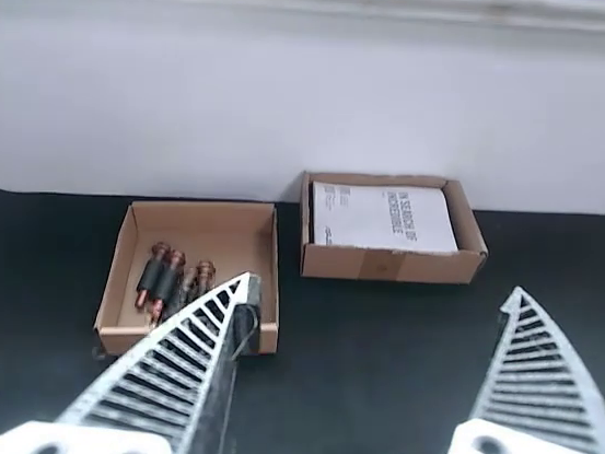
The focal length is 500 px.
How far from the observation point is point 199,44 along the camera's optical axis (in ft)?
1.476

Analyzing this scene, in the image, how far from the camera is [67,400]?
0.416 meters

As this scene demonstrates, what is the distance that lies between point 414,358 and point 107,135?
15.17 inches

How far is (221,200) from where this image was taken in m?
0.599

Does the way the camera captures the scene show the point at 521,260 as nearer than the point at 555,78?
No

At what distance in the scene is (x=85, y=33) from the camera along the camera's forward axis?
437 millimetres

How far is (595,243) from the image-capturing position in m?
0.609

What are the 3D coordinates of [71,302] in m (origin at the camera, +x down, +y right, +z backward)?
(0.073, -0.224, -0.478)

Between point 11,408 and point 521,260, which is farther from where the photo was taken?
point 521,260

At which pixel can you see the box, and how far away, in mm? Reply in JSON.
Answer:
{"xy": [221, 240], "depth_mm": 549}

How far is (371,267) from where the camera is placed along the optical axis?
1.708ft

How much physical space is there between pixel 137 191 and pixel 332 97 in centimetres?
25.7

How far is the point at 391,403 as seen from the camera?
44.8cm

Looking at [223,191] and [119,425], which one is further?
[223,191]

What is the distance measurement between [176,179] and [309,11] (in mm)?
247

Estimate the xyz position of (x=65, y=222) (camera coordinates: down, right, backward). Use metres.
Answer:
(-0.005, -0.266, -0.547)

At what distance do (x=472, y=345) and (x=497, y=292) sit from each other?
0.078 m

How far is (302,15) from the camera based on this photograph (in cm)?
43.4
